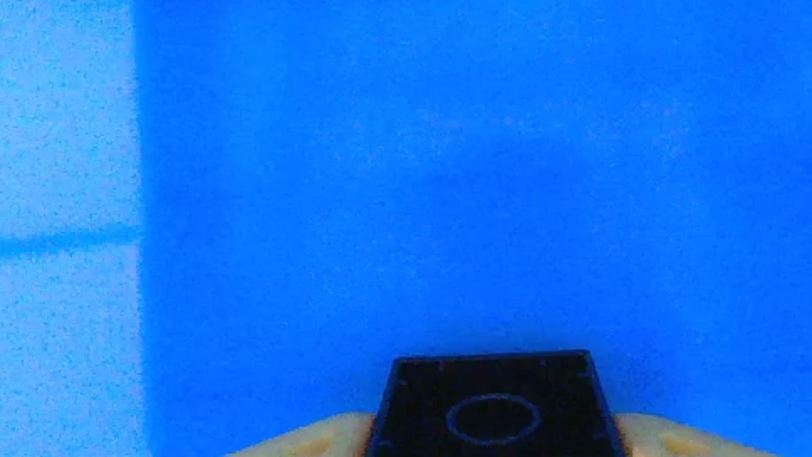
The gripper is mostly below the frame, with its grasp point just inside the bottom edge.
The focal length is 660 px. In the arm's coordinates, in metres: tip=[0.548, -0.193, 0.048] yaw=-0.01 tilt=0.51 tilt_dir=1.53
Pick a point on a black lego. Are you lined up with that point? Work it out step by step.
Black lego: pixel (495, 425)
Spot straight below the gripper: (494, 450)
Gap right in the picture ~ 0.001 m
Gap up in the picture ~ 0.004 m
Picture right, in the arm's axes = (cos(yaw), sin(yaw)) = (cos(-0.01), sin(-0.01)) = (1.000, -0.010)
Picture up, in the arm's axes = (-sin(yaw), cos(yaw)) = (0.010, 1.000)
Move = gap right * picture right + gap up * picture up = 0.001 * (1.000, -0.010) + 0.004 * (0.010, 1.000) = (0.001, 0.004) m
Goal = tip + move = (0.548, -0.193) + (0.001, 0.004) = (0.549, -0.189) m
Distance to move = sqrt(0.001**2 + 0.004**2) = 0.004 m
Lined up (within 0.02 m)? 0.004 < 0.02, so yes
